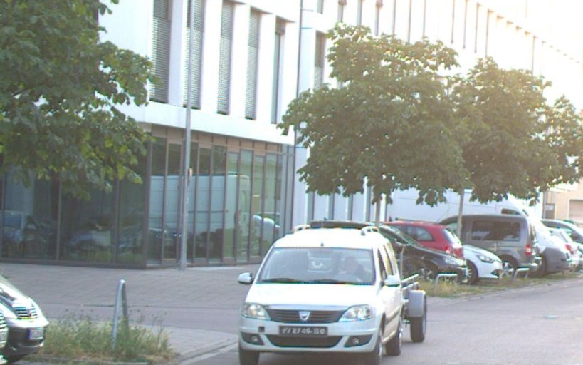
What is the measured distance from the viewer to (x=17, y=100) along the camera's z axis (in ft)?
91.2

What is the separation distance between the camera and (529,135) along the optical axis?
209ft

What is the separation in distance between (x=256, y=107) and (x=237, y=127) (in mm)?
2555

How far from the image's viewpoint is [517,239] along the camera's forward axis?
6667cm

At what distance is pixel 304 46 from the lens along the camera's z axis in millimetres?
68348

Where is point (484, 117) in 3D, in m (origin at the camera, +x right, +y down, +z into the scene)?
(4.33, -1.44, 54.83)

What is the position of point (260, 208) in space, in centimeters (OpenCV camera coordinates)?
(-94, 78, 7366)

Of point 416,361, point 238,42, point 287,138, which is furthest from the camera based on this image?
point 287,138

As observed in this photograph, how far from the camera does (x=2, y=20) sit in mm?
29303

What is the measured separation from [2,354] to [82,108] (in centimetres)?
608

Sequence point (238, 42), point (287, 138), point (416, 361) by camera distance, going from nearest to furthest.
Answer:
point (416, 361) < point (238, 42) < point (287, 138)

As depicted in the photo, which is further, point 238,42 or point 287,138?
point 287,138

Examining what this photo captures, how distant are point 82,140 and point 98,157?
279 millimetres

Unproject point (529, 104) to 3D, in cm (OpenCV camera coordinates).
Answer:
(628, -206, 6423)

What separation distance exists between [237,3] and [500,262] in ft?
30.5

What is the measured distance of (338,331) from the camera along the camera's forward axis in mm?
28640

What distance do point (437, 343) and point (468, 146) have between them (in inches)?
748

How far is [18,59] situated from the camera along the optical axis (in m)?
28.3

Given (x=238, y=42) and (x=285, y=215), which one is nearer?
(x=238, y=42)

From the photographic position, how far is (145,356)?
94.3 ft

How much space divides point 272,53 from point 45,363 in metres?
36.0

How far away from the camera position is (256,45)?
63.1 m

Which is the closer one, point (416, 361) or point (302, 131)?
point (416, 361)
